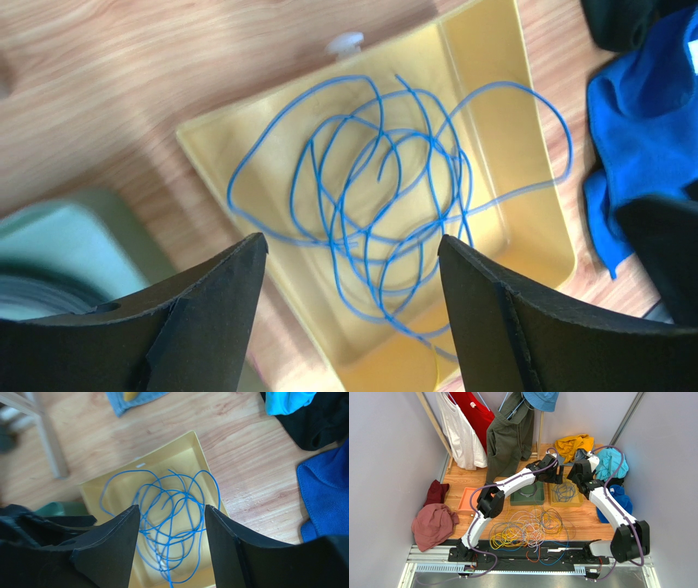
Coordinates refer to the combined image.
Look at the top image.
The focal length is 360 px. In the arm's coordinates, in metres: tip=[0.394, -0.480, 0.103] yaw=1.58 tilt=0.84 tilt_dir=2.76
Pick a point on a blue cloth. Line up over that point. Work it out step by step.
Blue cloth: at (639, 123)
Where the gripper would land: (304, 216)
Error right in the picture ≈ 0.298 m
Error up in the picture ≈ 0.069 m
Picture right, in the arm's axes = (cos(yaw), sin(yaw)) = (cos(1.58), sin(1.58)) = (-0.009, 1.000)
Picture up, in the arm's axes = (-sin(yaw), cos(yaw)) = (-1.000, -0.009)
Move = error right * picture right + error up * picture up = 0.298 * (-0.009, 1.000) + 0.069 * (-1.000, -0.009) = (-0.072, 0.297) m
New position = tip + move = (0.394, -0.480) + (-0.072, 0.297) = (0.322, -0.183) m
Length of the move = sqrt((-0.072)^2 + 0.297^2) = 0.306 m
Lined up already (within 0.02 m)? 0.306 >= 0.02, so no
